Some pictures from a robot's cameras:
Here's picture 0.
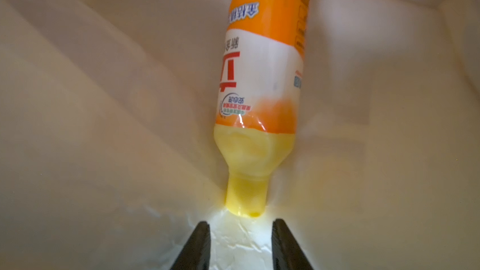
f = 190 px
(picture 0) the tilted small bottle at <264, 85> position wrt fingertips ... 0.5 inches right, 2.3 inches up and 1.5 inches forward
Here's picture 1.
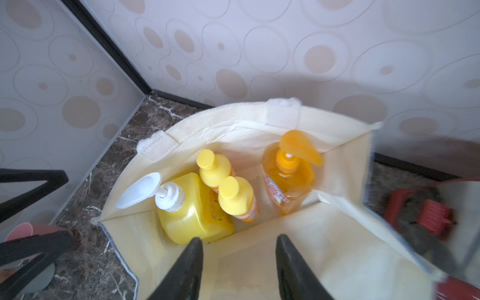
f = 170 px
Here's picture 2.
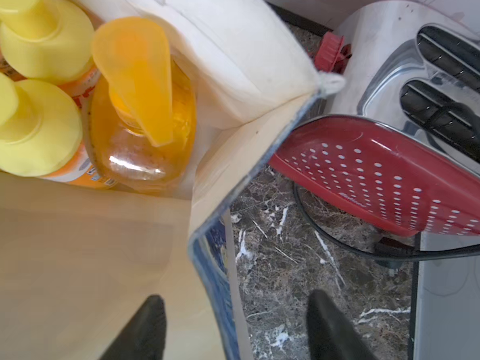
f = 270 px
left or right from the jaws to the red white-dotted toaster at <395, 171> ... right
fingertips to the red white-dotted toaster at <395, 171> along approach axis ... 6.2 inches
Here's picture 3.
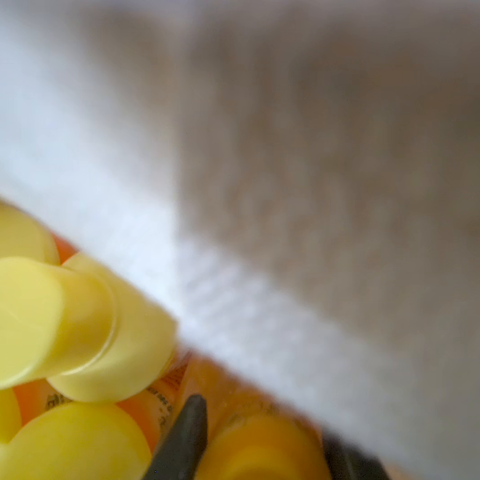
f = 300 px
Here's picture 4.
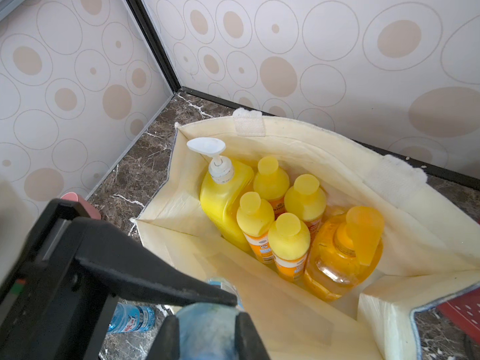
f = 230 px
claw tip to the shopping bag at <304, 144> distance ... 9.6 inches
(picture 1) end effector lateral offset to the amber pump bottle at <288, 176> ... 2.9 inches right
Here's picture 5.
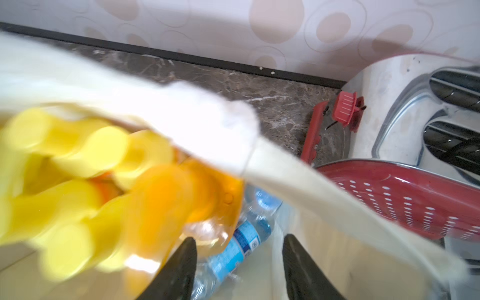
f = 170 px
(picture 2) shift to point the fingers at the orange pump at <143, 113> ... 1.5 inches left and 2.1 inches up
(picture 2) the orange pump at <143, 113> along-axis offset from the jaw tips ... 1.6 inches
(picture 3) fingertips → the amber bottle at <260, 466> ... 1.2 inches
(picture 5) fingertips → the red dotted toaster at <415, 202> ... 8.2 inches
